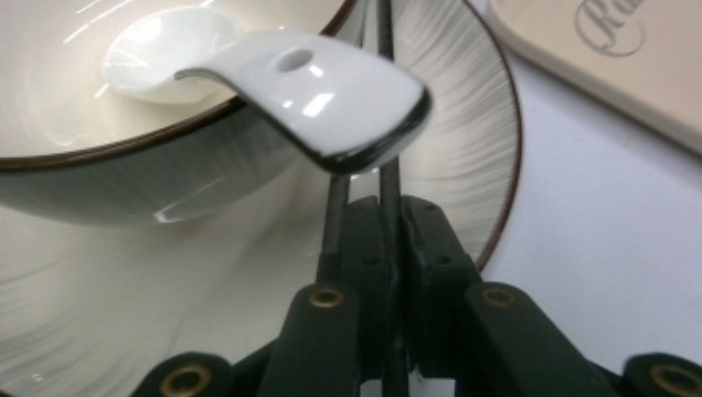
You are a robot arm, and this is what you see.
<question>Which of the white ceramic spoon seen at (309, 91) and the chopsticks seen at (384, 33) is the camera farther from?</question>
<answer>the chopsticks</answer>
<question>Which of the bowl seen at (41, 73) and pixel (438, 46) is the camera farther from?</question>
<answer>pixel (438, 46)</answer>
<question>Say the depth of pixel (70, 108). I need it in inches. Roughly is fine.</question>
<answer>about 5 in</answer>
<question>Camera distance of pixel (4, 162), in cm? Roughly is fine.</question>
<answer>about 6 cm</answer>
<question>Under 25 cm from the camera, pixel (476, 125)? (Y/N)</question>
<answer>Y</answer>
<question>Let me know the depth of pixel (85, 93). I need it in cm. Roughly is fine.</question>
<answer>about 13 cm</answer>
